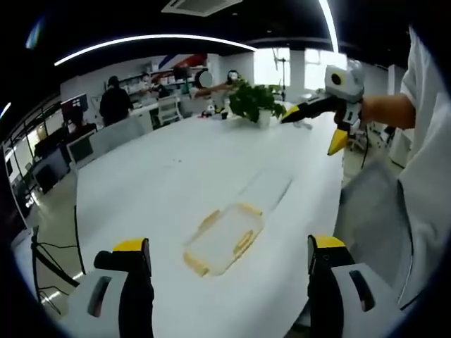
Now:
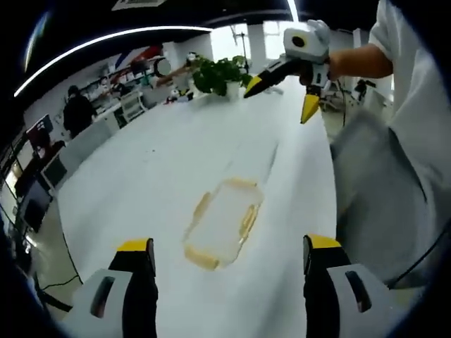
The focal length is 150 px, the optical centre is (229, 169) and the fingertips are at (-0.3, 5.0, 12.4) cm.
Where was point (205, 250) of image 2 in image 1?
[199, 258]
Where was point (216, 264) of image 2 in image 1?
[206, 271]
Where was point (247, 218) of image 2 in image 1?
[243, 242]
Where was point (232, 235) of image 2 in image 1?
[227, 252]
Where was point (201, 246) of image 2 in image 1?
[198, 254]
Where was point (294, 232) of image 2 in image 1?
[283, 262]
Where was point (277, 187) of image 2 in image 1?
[279, 220]
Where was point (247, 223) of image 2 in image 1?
[242, 245]
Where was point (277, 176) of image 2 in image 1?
[282, 210]
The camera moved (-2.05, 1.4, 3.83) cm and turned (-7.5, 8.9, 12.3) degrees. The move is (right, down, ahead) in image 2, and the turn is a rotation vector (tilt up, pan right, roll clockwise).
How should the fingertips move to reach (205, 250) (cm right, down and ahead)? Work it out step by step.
Match in image 1: (199, 258)
Lens distortion: too large to triangulate
Depth by eye ≈ 23.6 cm
Right of the camera ≈ -4.3 cm
Down from the camera ≈ 14.6 cm
Offset = (right, down, depth) - fingertips = (-4.3, 14.6, 23.6) - (-0.3, 5.0, 12.4) = (-4.0, 9.6, 11.2) cm
Is that point where the fingertips would close? no
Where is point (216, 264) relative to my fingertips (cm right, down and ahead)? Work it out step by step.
Match in image 1: (206, 271)
Lens distortion: too large to triangulate
Depth by eye ≈ 21.6 cm
Right of the camera ≈ -2.1 cm
Down from the camera ≈ 16.1 cm
Offset = (right, down, depth) - fingertips = (-2.1, 16.1, 21.6) - (-0.3, 5.0, 12.4) = (-1.8, 11.1, 9.2) cm
Is that point where the fingertips would close? no
